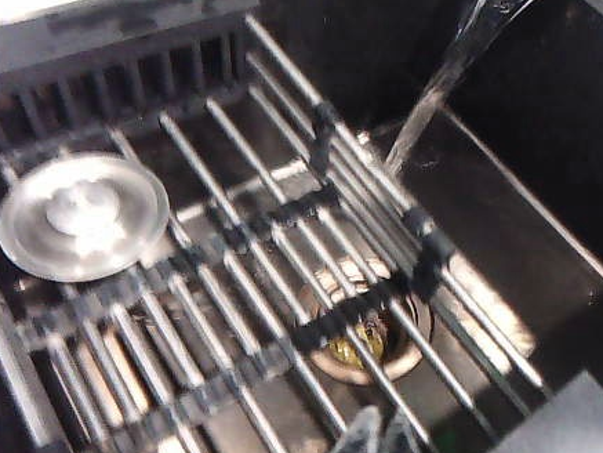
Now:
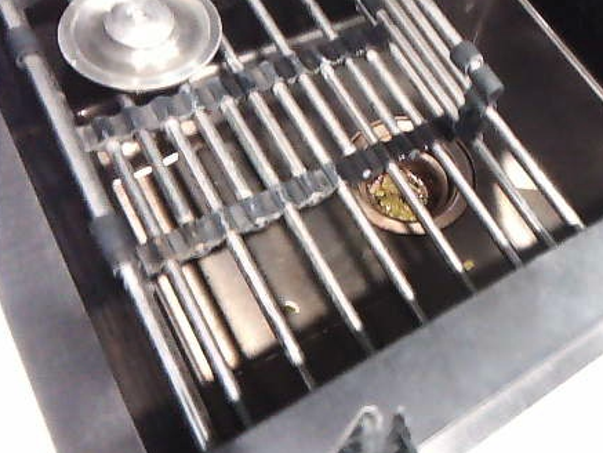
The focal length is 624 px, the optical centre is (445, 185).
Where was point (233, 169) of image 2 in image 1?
[184, 353]
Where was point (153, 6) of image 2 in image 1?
[97, 189]
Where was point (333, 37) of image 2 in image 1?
[283, 202]
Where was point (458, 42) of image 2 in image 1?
[409, 207]
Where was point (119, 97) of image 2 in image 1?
[62, 287]
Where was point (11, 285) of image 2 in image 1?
out of view
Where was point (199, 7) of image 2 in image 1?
[145, 185]
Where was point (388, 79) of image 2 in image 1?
[340, 238]
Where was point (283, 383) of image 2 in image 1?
out of view
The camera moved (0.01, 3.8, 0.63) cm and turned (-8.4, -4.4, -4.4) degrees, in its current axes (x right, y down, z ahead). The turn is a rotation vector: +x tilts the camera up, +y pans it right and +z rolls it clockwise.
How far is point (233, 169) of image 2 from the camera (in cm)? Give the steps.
In image 1: (184, 353)
Lens distortion: small
Corrected for the turn = (184, 353) rotated by (8.4, 4.4, 4.4) degrees = (236, 237)
Disparity in y = 237 - 169 = 68 px
Pixels from centre = 237 - 185 = 52 px
Depth = (focal length × move down - pixels from centre × move ahead) / disparity = (624 × 3.8 - 52 × 0.63) / 68 = (2371.2 - 32.76) / 68 = 2338.44 / 68 = 34.4 cm
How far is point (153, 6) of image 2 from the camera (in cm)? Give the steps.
In image 1: (97, 189)
Lens distortion: small
Corrected for the turn = (97, 189) rotated by (8.4, 4.4, 4.4) degrees = (158, 74)
Disparity in y = 74 - 6 = 68 px
Pixels from centre = 74 - 185 = -111 px
Depth = (focal length × move down - pixels from centre × move ahead) / disparity = (624 × 3.8 - (-111) × 0.63) / 68 = (2371.2 - (-69.93)) / 68 = 2441.13 / 68 = 35.9 cm
